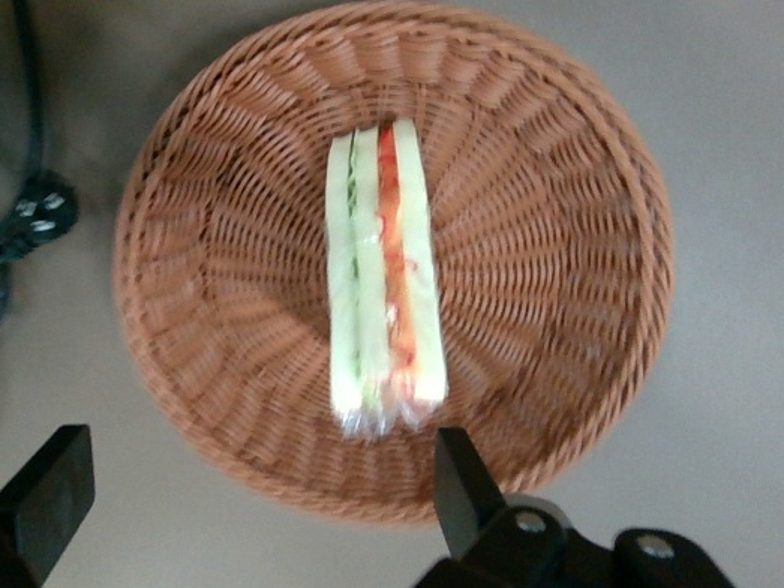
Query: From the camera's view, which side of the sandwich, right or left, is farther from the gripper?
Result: right
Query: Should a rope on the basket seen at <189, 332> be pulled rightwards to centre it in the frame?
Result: yes
